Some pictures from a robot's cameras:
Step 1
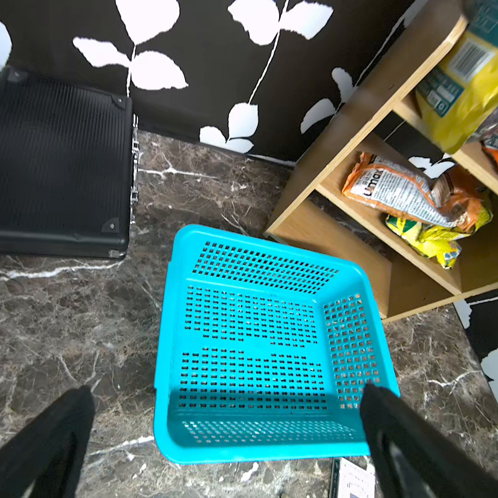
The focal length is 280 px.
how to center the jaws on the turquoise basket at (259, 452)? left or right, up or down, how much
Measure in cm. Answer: right: 3.3 centimetres / down: 23.3 centimetres
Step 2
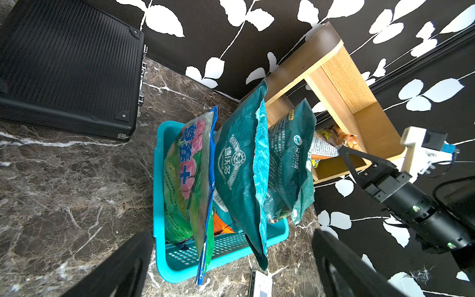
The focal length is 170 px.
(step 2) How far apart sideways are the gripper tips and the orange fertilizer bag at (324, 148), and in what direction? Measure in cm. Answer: right: 19.8 centimetres
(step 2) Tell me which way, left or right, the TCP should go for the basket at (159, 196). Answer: left
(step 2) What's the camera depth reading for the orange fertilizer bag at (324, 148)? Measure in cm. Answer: approximately 35.9 centimetres
